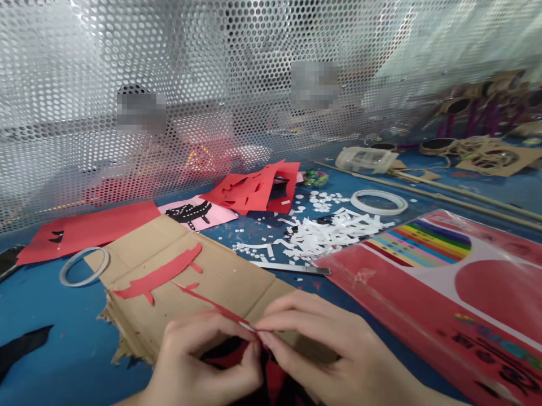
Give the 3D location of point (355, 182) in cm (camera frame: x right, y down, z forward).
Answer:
(20.5, -7.0, 55.6)

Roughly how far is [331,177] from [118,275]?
0.589m

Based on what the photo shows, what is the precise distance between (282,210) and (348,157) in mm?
303

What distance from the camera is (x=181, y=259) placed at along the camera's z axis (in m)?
0.277

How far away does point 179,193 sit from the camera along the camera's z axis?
0.460m

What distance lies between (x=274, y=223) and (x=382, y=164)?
36.0 centimetres

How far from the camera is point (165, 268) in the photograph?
0.259 metres

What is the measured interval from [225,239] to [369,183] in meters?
0.422

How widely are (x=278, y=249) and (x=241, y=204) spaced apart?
0.140 meters

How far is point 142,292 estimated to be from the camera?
0.220 m

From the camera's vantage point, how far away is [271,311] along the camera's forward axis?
6.29 inches

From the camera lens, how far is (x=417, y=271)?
324 mm

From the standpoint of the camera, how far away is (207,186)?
49.9 centimetres

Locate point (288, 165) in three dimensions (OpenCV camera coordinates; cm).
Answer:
(3.4, -10.5, 41.1)

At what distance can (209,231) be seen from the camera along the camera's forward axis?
34.5 centimetres

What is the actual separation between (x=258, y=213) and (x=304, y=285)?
189mm

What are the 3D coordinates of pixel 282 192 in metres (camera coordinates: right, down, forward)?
(0.024, -0.034, 0.484)

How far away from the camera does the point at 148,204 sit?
40.8cm

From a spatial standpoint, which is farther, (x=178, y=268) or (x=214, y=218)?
(x=214, y=218)
